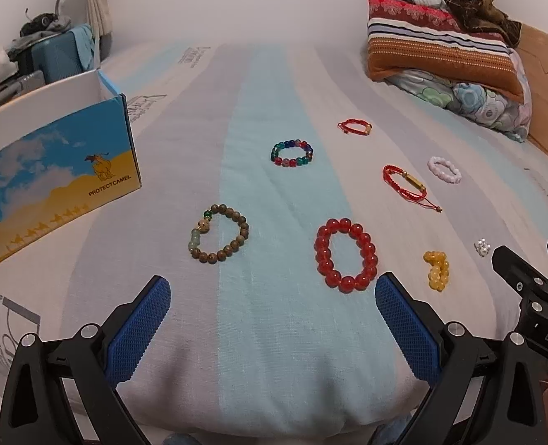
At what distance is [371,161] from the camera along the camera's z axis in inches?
13.89

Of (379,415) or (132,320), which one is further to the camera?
(379,415)

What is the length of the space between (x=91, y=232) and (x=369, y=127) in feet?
1.56

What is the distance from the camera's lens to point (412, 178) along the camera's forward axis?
12.65 inches

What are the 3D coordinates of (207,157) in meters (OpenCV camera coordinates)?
(-0.089, -0.088, 0.328)

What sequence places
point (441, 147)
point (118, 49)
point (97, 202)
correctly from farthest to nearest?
point (118, 49), point (441, 147), point (97, 202)

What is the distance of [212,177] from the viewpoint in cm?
29.7

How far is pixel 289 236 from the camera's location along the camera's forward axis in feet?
0.81

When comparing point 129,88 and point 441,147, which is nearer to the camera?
point 441,147

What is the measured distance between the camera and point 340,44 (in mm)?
1030

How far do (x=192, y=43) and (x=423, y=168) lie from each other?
1.12 m

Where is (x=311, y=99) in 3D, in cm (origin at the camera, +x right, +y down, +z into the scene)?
(9.1, -29.3, 55.4)

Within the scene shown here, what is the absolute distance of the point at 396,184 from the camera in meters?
0.31

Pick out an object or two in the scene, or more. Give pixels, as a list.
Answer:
- open blue box (38, 182)
- brown bead bracelet (219, 240)

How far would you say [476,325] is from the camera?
181 millimetres

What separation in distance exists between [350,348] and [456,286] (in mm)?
143

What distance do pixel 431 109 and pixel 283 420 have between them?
917 mm

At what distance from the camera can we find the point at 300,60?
85.1cm
